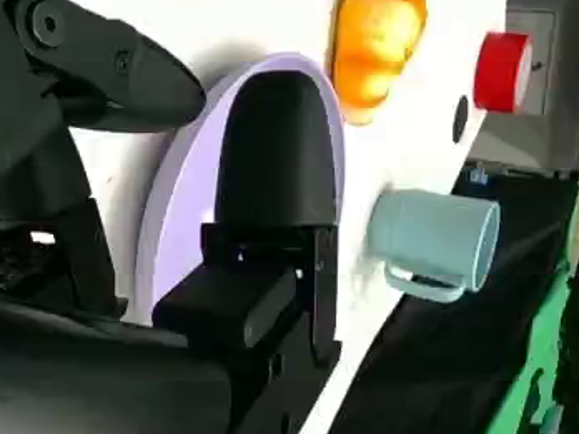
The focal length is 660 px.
[request] Would you say the red button at (506, 73) or pixel (370, 280) is farther from the camera?
[reply] The red button at (506, 73)
[request] Determine whether the mug at (441, 241) is located at a distance greater than 100cm from the camera. Answer yes or no.
[reply] No
[request] From this vantage point, how far off is pixel (188, 215)?
[reply] Approx. 32.3cm
[request] Estimate depth: pixel (410, 155).
[reply] Approx. 64.1cm
[request] Less than 500cm between the lens and pixel (554, 108)? Answer yes or no.
[reply] Yes
[request] Along the viewing direction, how far away is pixel (207, 170)?
[reply] Approx. 32.7cm
[request] I wonder if pixel (217, 113) is further away from the camera than pixel (265, 42). Answer yes or no.
[reply] No
